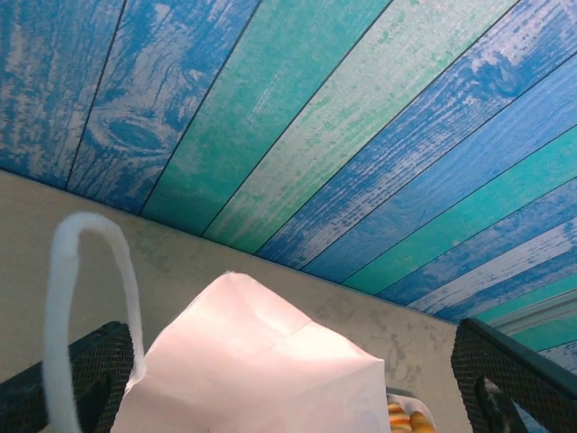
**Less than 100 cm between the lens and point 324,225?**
yes

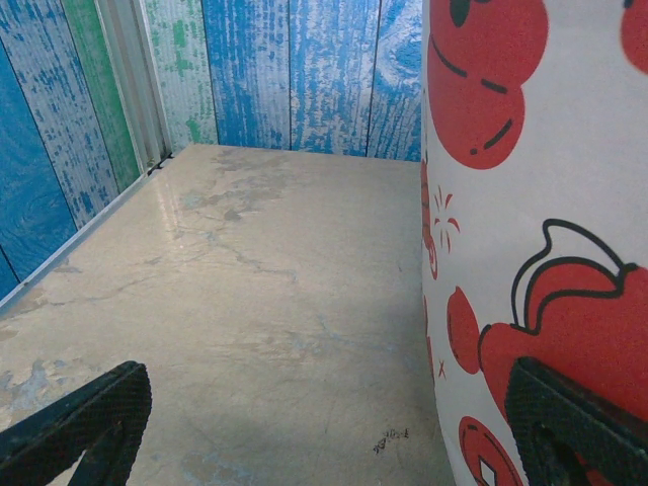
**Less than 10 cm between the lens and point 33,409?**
no

